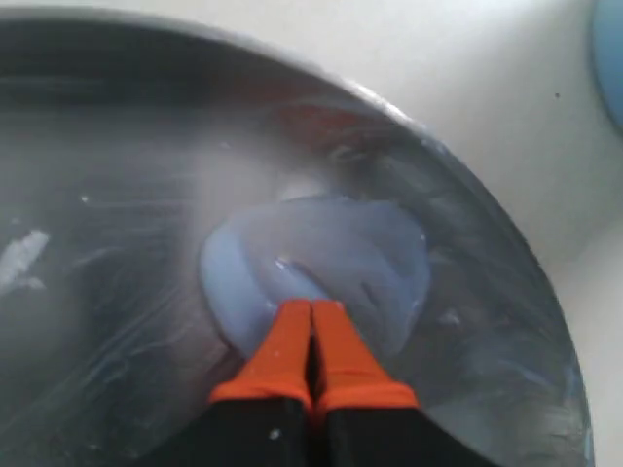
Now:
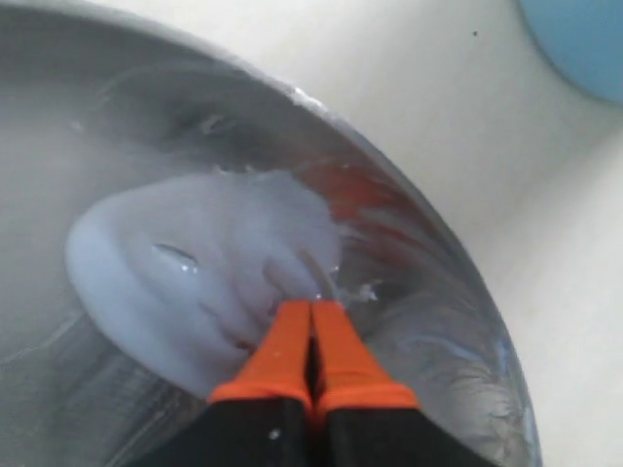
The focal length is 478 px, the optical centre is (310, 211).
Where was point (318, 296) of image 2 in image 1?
[408, 317]
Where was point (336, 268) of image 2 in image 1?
[425, 292]
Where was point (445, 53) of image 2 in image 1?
[532, 105]
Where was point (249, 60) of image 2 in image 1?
[370, 96]
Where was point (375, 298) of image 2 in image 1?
[457, 321]
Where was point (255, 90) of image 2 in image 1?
[375, 124]
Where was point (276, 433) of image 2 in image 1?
on the gripper
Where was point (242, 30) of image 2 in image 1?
[367, 69]
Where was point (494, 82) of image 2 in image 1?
[571, 135]
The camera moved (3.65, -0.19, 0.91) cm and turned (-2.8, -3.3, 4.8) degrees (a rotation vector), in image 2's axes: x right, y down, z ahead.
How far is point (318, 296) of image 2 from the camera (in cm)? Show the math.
In image 1: (408, 317)
Lens distortion: small
Corrected for the turn = (408, 317) rotated by (2.8, 3.3, -4.8) degrees = (444, 284)
Parallax in x = 444 − 318 = 126 px
Pixels from centre = 444 − 310 = 134 px
Depth = (focal length × move right − pixels from centre × move ahead) ÷ parallax = (478 × 3.65 − 134 × 0.91) ÷ 126 = (1744.7 − 121.94) ÷ 126 = 1622.76 ÷ 126 = 12.9 cm
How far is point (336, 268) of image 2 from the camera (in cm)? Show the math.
In image 1: (425, 292)
Lens distortion: small
Corrected for the turn = (425, 292) rotated by (2.8, 3.3, -4.8) degrees = (459, 258)
Parallax in x = 459 − 336 = 123 px
Pixels from centre = 459 − 310 = 149 px
Depth = (focal length × move right − pixels from centre × move ahead) ÷ parallax = (478 × 3.65 − 149 × 0.91) ÷ 123 = (1744.7 − 135.59) ÷ 123 = 1609.11 ÷ 123 = 13.1 cm
